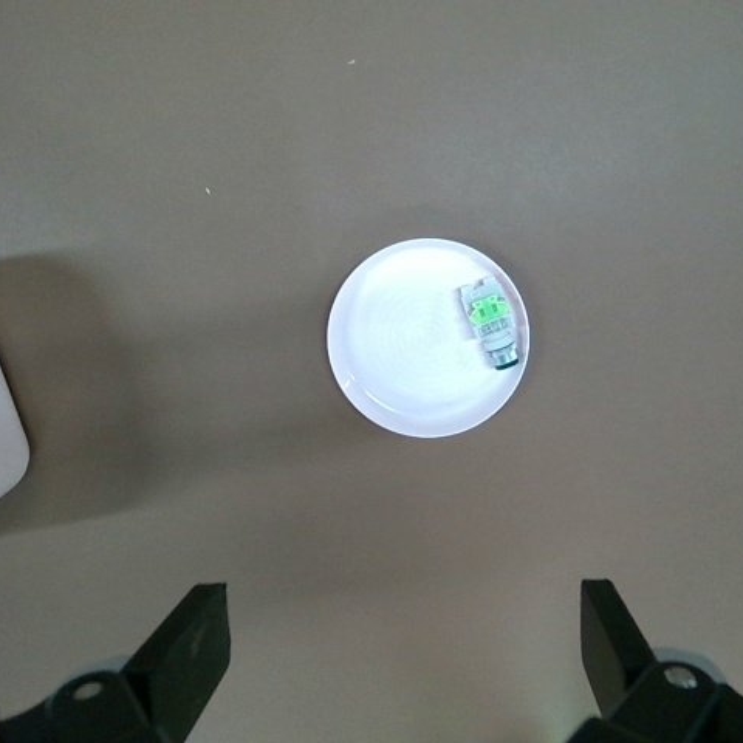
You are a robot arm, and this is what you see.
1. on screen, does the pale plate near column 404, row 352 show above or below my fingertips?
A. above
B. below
A
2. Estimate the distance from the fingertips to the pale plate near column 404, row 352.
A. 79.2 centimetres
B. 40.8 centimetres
B
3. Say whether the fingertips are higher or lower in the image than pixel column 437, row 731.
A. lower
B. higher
B
